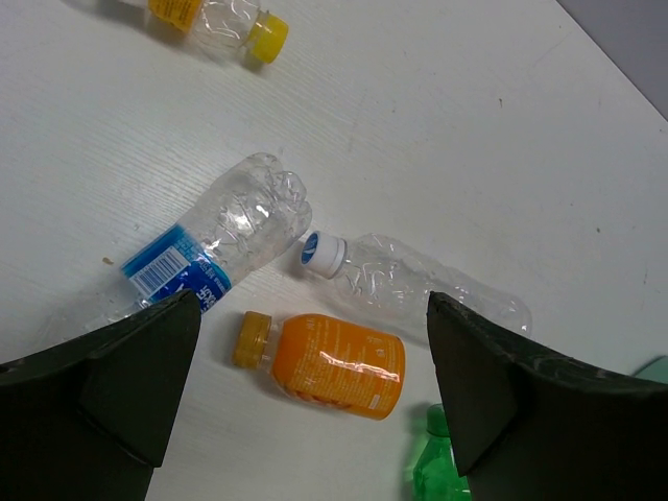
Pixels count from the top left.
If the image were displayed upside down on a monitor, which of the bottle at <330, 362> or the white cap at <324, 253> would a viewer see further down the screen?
the white cap
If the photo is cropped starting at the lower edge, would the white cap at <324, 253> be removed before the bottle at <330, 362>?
no
